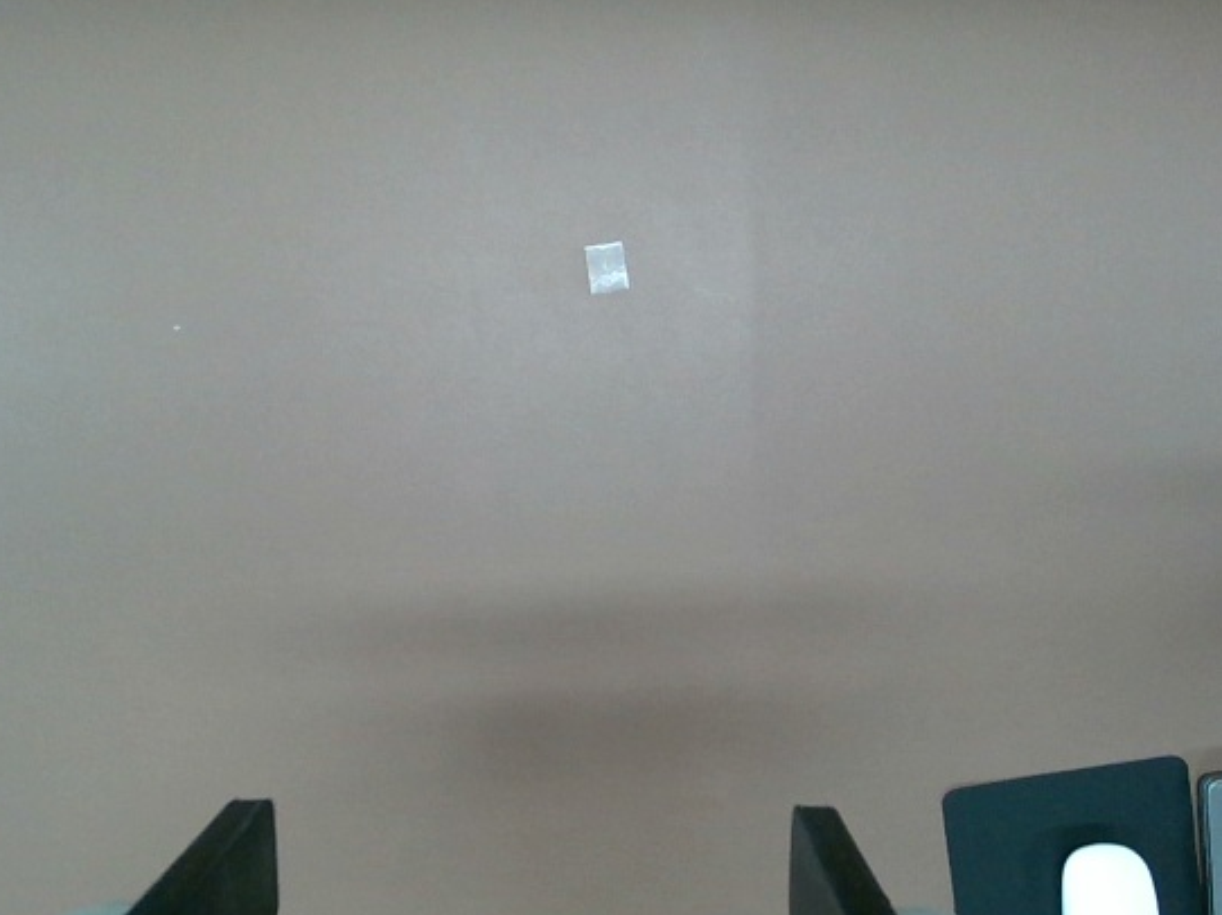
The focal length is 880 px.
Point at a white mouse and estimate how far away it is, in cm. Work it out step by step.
Position in the image: (1108, 889)
Opposite edges: (1062, 908), (1157, 906)
Apparent size = √((1157 - 1062)² + (908 - 906)²) = 95 px
True size ≈ 6.0 cm
Depth = focal length × true size / apparent size = 880 × 6.0 / 95 = 55.6 cm
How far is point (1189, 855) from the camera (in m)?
0.572
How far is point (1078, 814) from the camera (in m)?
0.571
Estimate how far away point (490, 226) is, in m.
0.548
